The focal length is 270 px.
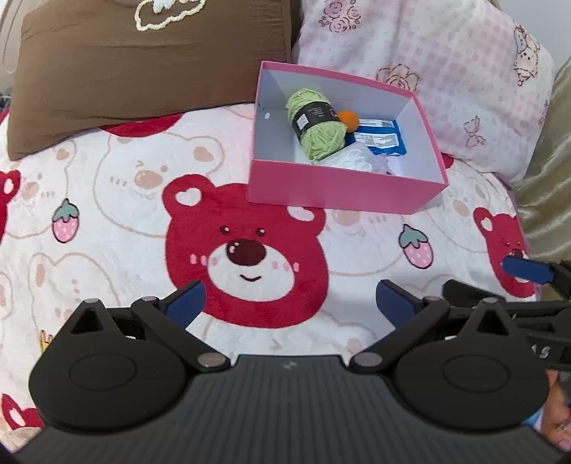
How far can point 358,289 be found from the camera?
327 millimetres

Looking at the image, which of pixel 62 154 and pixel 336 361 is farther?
pixel 62 154

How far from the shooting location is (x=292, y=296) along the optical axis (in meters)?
0.311

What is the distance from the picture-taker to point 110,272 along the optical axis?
267 millimetres

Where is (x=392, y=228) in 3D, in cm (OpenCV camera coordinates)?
(15.5, 0.9, 37.6)

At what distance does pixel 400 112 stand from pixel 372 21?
0.558 ft

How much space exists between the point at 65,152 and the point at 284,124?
1.260 feet

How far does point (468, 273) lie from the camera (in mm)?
361

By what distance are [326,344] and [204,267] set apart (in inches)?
6.71

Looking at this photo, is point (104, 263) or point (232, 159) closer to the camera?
point (104, 263)

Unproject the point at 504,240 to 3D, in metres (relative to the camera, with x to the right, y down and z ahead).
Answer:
(0.428, 0.037, 0.399)

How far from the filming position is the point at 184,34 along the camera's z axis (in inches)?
11.83

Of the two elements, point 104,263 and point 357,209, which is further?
point 357,209

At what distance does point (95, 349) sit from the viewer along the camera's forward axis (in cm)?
5.4

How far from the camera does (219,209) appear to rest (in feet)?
1.113

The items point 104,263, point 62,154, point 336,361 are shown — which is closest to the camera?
point 336,361

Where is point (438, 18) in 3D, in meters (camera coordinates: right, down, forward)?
(0.244, -0.330, 0.284)

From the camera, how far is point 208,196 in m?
0.344

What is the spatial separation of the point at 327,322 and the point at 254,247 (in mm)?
128

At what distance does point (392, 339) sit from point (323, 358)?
0.022 metres

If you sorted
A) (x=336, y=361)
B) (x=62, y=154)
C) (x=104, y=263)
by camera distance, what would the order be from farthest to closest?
(x=62, y=154) → (x=104, y=263) → (x=336, y=361)

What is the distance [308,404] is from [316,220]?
1.043 feet

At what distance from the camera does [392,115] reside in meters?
0.426
